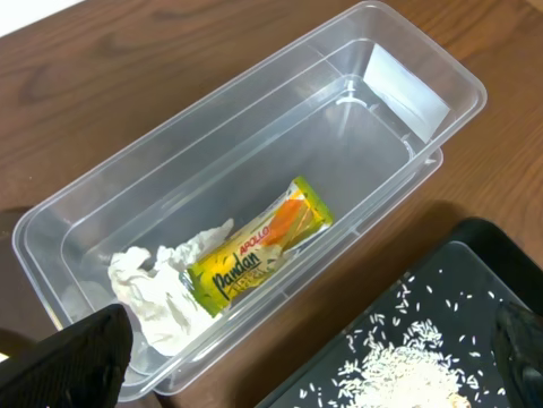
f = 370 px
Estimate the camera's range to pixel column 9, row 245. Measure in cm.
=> 33.6
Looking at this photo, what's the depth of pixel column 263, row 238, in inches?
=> 12.3
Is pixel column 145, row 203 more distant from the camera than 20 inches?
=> no
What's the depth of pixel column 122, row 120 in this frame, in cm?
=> 38.5
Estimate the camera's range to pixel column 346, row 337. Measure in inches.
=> 11.6
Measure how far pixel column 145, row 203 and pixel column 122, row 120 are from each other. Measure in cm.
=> 12.0
